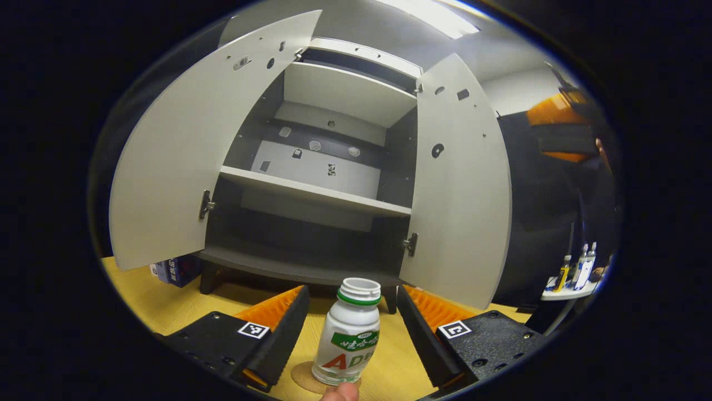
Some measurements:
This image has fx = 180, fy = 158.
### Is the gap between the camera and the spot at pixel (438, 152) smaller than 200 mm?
no

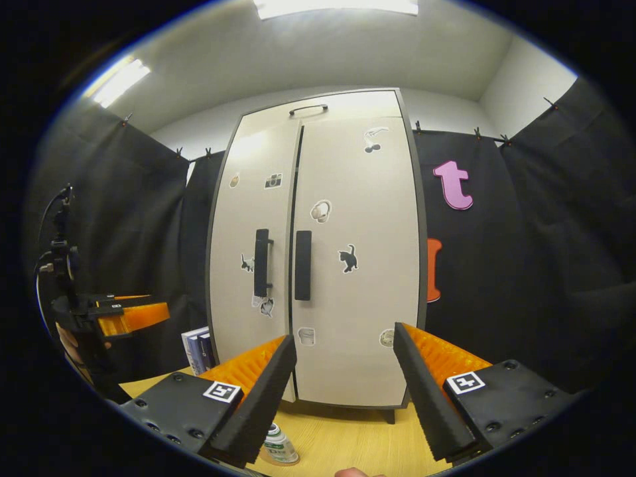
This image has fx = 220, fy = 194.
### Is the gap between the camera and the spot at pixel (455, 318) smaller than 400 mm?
no

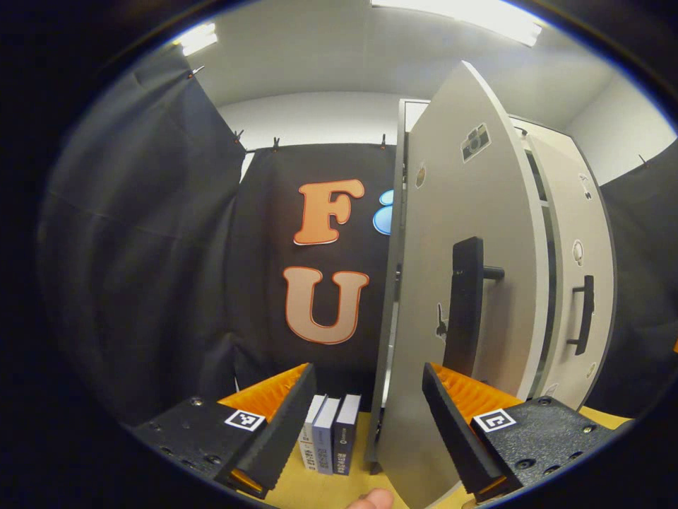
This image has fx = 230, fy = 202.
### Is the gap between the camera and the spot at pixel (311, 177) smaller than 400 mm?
no

